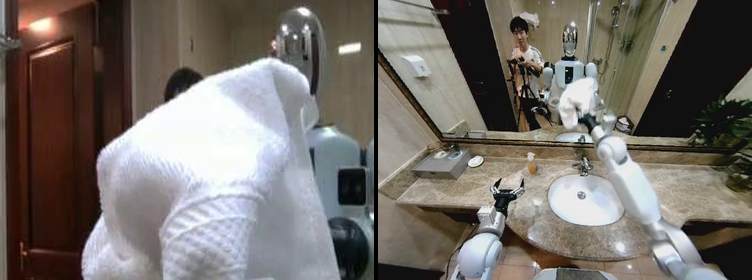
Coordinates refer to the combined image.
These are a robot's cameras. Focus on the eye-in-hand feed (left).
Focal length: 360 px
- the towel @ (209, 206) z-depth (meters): 0.15
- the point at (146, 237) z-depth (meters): 0.19
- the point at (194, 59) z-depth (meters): 2.17
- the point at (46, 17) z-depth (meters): 2.18
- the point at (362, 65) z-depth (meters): 2.57
